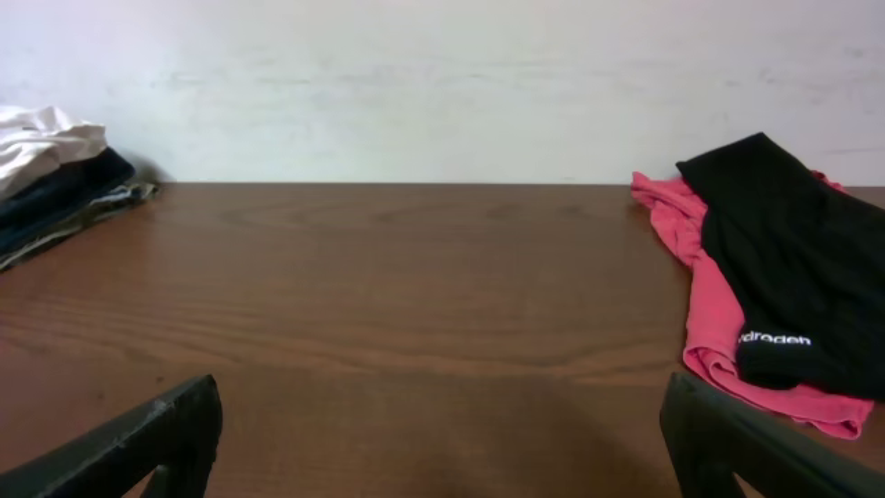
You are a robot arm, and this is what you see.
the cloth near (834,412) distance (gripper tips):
0.31 m.
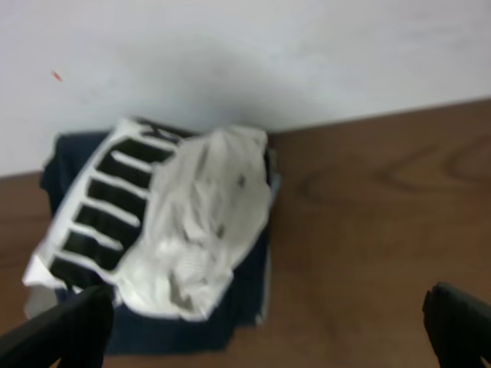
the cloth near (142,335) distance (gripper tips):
0.30 m.
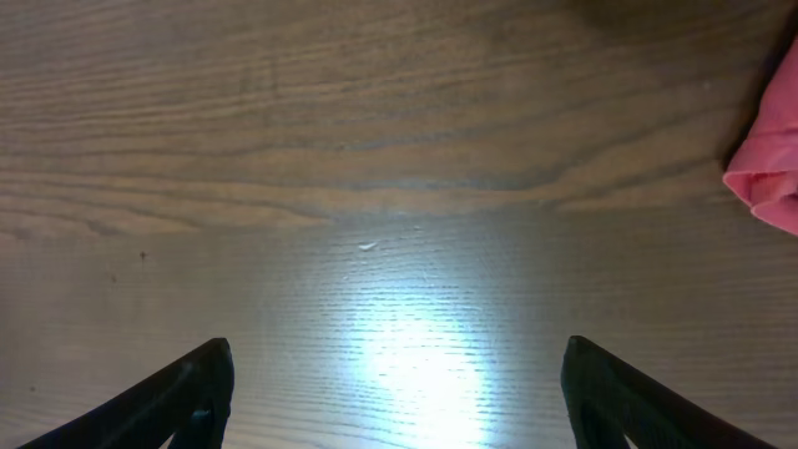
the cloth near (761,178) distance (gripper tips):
0.21 m.
